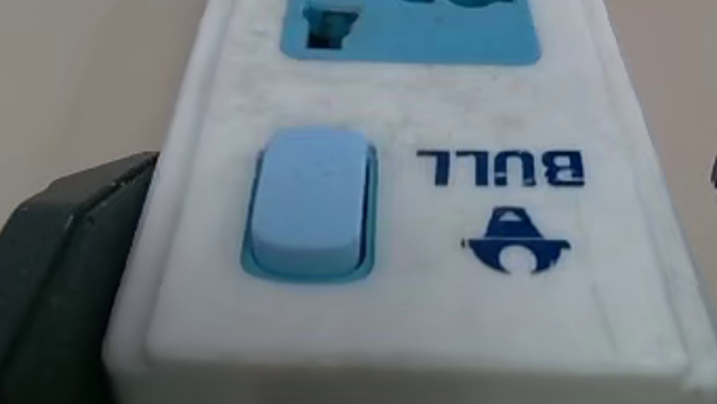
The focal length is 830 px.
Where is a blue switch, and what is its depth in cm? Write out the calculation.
Location: (310, 221)
Edge pixels: (251, 201), (370, 207)
Apparent size = √((370 - 251)² + (207 - 201)²) = 119 px
Real size ≈ 1.2 cm
Depth = focal length · real size / apparent size = 830 · 1.2 / 119 = 8.4 cm
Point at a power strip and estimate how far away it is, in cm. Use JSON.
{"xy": [413, 301], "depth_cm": 7.4}
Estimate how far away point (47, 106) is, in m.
0.152
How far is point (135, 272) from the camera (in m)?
0.078
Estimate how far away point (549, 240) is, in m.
0.080
